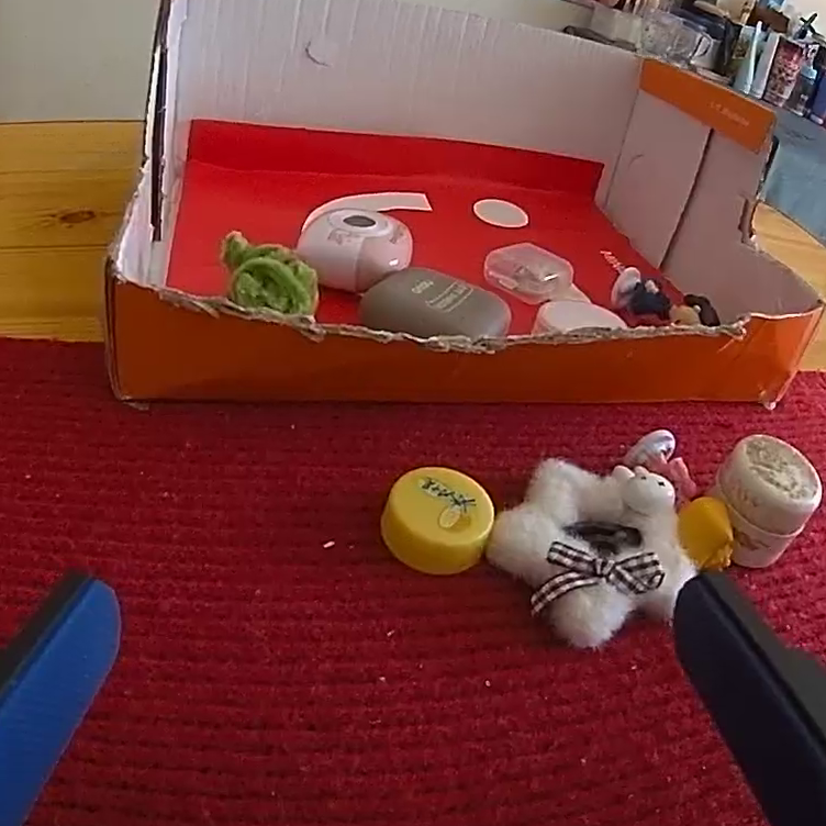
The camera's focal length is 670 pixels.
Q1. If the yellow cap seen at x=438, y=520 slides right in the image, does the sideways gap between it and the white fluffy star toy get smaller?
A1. Yes

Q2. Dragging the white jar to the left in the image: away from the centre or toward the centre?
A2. Toward the centre

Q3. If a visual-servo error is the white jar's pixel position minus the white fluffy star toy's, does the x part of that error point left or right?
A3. Right

